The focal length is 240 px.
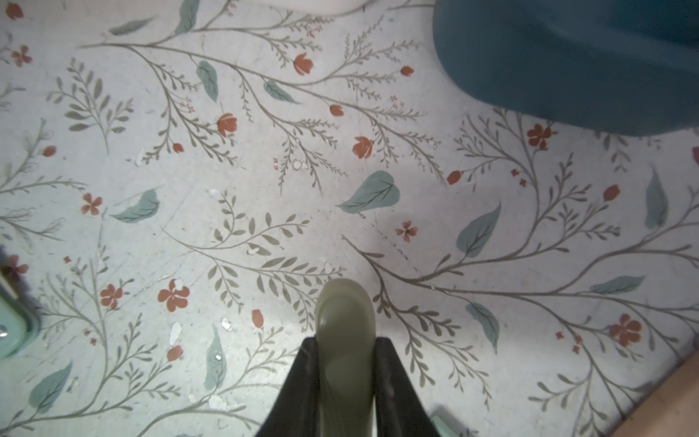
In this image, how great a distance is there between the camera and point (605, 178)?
13.4 centimetres

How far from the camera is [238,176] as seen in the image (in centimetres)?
13.9

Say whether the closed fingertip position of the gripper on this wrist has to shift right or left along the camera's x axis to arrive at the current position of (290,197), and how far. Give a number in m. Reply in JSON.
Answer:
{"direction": "left", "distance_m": 0.032}

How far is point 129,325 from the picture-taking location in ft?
0.450

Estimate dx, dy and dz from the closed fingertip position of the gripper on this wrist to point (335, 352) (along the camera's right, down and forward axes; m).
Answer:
(-0.004, -0.003, -0.004)

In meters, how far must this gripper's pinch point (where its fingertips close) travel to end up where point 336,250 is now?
0.052

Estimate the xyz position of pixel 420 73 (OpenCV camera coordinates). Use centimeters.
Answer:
(4.2, -7.4, 13.8)

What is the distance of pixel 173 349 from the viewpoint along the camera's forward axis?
136 mm

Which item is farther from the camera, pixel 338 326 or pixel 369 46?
pixel 369 46

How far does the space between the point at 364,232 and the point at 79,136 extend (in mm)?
173

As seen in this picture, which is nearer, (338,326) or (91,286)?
(338,326)

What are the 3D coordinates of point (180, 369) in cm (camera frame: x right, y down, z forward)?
(-9.2, 8.0, 13.5)

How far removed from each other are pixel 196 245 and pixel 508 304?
17.4 cm

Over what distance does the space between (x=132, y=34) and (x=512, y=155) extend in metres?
0.227

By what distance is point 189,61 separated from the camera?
14.2cm

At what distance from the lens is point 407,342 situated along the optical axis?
0.133m

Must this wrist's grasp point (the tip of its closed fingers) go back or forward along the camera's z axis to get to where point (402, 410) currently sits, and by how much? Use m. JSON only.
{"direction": "back", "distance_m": 0.034}

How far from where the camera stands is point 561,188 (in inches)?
5.27

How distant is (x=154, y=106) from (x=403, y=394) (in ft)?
0.590

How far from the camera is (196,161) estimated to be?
13.9 centimetres

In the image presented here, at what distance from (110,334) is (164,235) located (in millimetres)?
59

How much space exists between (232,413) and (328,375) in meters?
0.085

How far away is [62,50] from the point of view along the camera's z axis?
144mm

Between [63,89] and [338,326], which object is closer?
[338,326]

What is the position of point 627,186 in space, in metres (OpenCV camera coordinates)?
(0.153, -0.014, 0.133)
